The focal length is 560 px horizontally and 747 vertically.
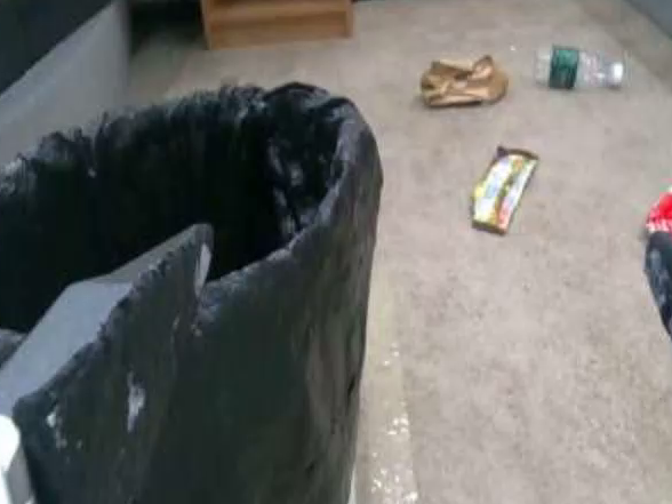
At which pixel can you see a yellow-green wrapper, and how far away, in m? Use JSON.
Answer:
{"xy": [504, 188], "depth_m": 0.857}

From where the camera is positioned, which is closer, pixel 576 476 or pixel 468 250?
pixel 576 476

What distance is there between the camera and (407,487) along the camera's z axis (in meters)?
0.517

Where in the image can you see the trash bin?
(317, 175)

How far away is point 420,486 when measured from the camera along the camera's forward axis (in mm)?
517

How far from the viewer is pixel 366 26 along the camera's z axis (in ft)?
5.101

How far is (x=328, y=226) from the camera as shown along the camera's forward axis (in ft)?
0.961

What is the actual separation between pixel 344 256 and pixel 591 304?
462mm

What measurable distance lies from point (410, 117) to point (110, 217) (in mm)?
752

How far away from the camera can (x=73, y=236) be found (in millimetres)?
433

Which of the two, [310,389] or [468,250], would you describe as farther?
[468,250]

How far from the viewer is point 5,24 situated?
78.9 centimetres

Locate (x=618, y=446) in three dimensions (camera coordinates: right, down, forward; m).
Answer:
(0.273, 0.141, 0.512)

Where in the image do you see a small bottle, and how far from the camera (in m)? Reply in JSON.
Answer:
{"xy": [577, 66], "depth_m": 1.093}

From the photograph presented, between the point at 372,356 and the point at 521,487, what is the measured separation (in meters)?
0.207

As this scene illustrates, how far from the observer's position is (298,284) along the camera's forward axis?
0.279m

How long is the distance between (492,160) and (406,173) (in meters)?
0.146

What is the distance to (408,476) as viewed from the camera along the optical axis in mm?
525

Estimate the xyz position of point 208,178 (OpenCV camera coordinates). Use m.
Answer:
(-0.103, -0.045, 0.465)

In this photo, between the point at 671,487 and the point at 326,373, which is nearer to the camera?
the point at 326,373
